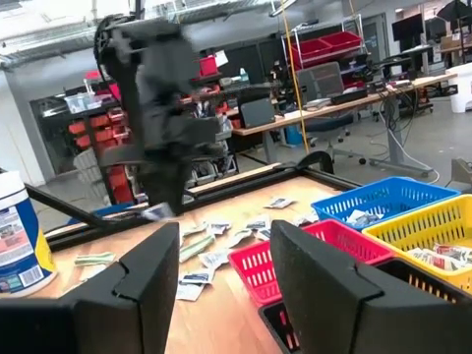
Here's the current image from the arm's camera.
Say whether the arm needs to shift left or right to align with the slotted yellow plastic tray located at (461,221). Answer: right
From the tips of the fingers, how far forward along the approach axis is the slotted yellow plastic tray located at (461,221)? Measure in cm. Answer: 25.2 cm
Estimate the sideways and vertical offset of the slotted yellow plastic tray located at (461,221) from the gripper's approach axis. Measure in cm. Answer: 32.2 cm right and 13.1 cm down
